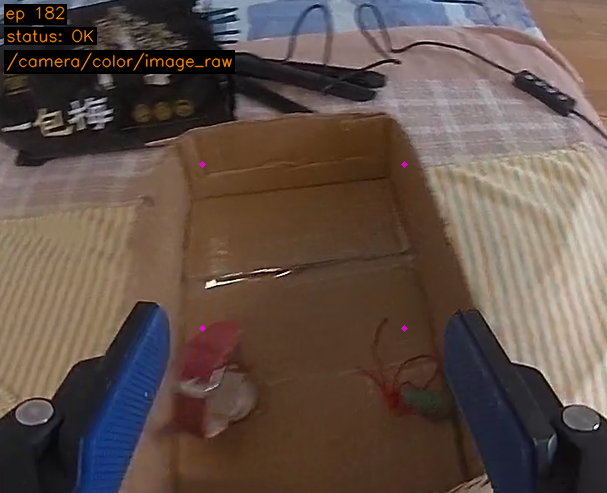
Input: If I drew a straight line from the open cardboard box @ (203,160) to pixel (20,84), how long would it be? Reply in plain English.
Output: Pixel (20,84) lies at a distance from the open cardboard box @ (203,160) of about 19.4 cm.
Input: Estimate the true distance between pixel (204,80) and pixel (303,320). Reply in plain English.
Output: The Euclidean distance from pixel (204,80) to pixel (303,320) measures 21.7 cm.
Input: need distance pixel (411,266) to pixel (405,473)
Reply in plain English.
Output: The segment joining pixel (411,266) and pixel (405,473) has a length of 14.1 cm.
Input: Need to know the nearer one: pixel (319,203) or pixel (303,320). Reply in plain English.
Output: Of pixel (319,203) and pixel (303,320), the shallower in depth is pixel (303,320).
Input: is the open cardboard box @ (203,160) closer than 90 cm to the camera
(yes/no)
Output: Yes.
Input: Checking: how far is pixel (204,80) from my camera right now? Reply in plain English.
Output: The camera is separated from pixel (204,80) by 40.8 cm.
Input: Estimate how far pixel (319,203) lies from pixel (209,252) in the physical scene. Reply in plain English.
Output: The distance from pixel (209,252) to pixel (319,203) is 9.0 cm.
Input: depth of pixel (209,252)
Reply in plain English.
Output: Looking through the camera, pixel (209,252) is about 36.0 cm away.
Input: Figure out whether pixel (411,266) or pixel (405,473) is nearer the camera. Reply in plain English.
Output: In the comparison between pixel (405,473) and pixel (411,266), the closer to the camera is pixel (405,473).
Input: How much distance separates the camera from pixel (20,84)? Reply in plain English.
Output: The photo places pixel (20,84) at a depth of 39.7 cm.
